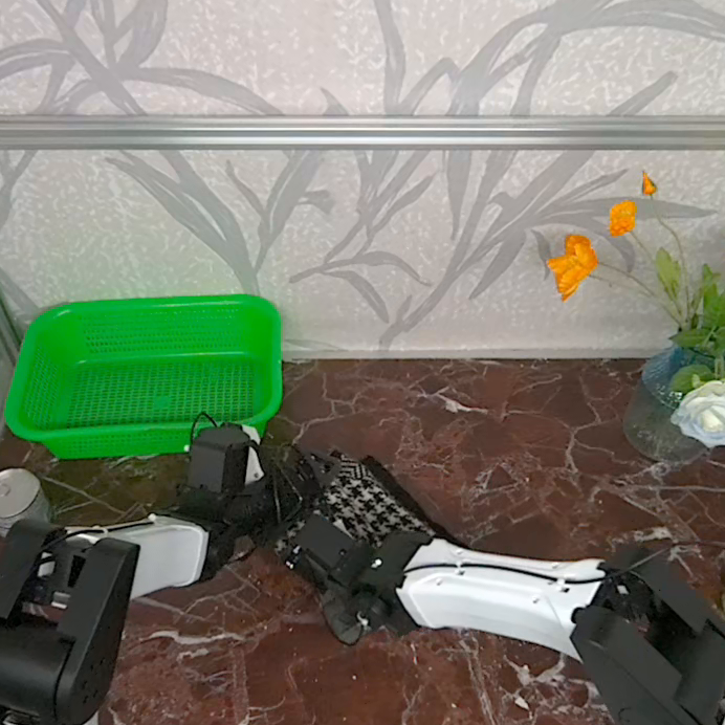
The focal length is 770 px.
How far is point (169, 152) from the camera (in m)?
1.00
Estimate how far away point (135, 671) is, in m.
0.91
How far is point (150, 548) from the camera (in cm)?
63.4
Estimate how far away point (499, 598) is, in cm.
58.9
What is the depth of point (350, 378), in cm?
121.1
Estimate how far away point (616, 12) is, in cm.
87.6
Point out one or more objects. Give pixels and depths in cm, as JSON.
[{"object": "glass vase with flowers", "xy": [699, 392], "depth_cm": 83.0}, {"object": "green plastic basket", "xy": [88, 376], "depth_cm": 120.7}]
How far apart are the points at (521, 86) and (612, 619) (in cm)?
69.3
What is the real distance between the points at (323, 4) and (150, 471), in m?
0.64
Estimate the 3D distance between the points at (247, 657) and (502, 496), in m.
0.41
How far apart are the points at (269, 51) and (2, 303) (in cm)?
56.2
